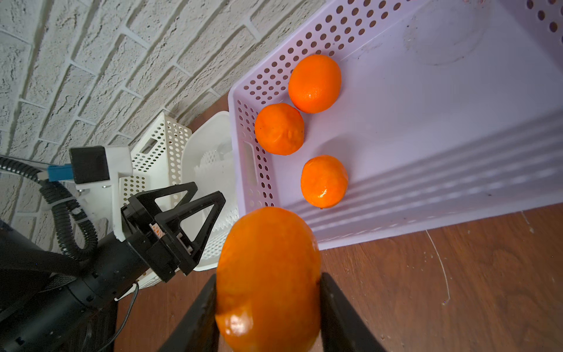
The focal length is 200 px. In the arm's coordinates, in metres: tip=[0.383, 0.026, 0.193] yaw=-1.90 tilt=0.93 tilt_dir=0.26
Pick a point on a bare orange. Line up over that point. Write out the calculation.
Bare orange: pixel (268, 279)
Where the gripper would land: (273, 285)
Gap right in the picture: about 0.011 m (as if seen from straight overhead; perspective puts the point's pixel left of the landing spot)
Gap up in the picture: about 0.007 m
Picture right, in the arm's axes = (cos(yaw), sin(yaw)) = (cos(-1.90), sin(-1.90)) = (-0.323, -0.946)
Picture up, in the arm's axes = (-sin(yaw), cos(yaw)) = (0.946, -0.323)
Move = gap right * picture right + gap up * picture up = 0.011 * (-0.323, -0.946) + 0.007 * (0.946, -0.323) = (0.003, -0.013) m
New position = tip + move = (0.383, 0.026) + (0.003, -0.013) = (0.386, 0.013) m
Length of the move = sqrt(0.003^2 + (-0.013)^2) = 0.013 m
Already lined up (within 0.02 m)? 0.013 < 0.02, so yes
